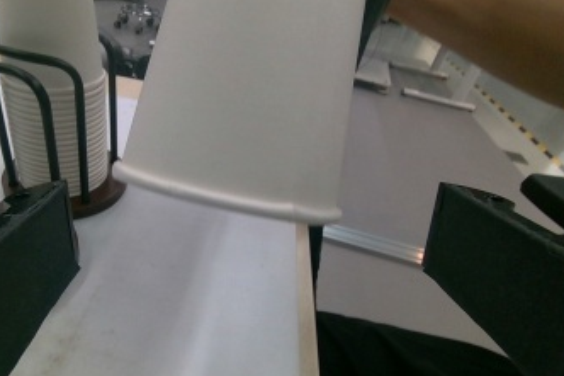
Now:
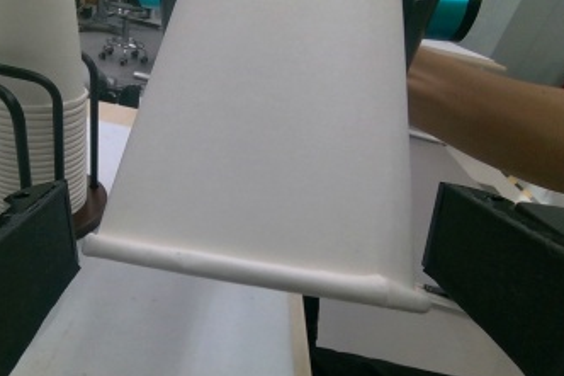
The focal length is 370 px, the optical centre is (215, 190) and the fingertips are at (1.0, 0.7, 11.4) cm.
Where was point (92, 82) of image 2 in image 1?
[109, 60]
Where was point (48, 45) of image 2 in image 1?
[67, 30]
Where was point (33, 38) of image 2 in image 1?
[53, 25]
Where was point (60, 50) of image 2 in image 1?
[78, 34]
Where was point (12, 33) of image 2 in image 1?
[35, 21]
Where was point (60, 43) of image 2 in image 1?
[78, 28]
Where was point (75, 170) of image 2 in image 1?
[96, 148]
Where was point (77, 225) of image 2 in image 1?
[97, 200]
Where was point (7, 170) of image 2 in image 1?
[36, 149]
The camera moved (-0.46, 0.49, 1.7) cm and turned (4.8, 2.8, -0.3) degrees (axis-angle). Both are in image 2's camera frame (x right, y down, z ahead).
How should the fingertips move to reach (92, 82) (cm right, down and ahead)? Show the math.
Same point in image 1: (109, 60)
Lens distortion: small, but the shift is too small to rely on once the turn is undone
Depth by eye ~ 29.0 cm
Right of the camera = (x - centre x) * depth / focal length = (92 - 215) * 29.0 / 370 = -9.6 cm
Down from the camera = (y - centre y) * depth / focal length = (82 - 190) * 29.0 / 370 = -8.5 cm
From the fingertips = (right, down, depth) - fingertips = (-9.6, -8.5, 29.0) - (1.0, 0.7, 11.4) = (-10.6, -9.2, 17.6) cm
Between the fingers? no
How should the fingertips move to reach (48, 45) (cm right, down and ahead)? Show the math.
Same point in image 1: (67, 30)
Lens distortion: small
With the camera's turn undone = (67, 30) rotated by (-4.8, -2.8, 0.3) degrees = (52, 62)
Shift in y = 62 - 45 = 17 px
Pixels from centre = 62 - 190 = -128 px
Depth = (focal length * move down - pixels from centre * move ahead) / shift = (370 * 0.49 - (-128) * 1.7) / 17 = (181.3 - (-217.6)) / 17 = 398.9 / 17 = 23.5 cm
Right of the camera = (x - centre x) * depth / focal length = (48 - 215) * 23.5 / 370 = -10.6 cm
Down from the camera = (y - centre y) * depth / focal length = (45 - 190) * 23.5 / 370 = -9.2 cm
From the fingertips = (right, down, depth) - fingertips = (-10.6, -9.2, 23.5) - (1.0, 0.7, 11.4) = (-11.6, -9.9, 12.1) cm
Between the fingers? no
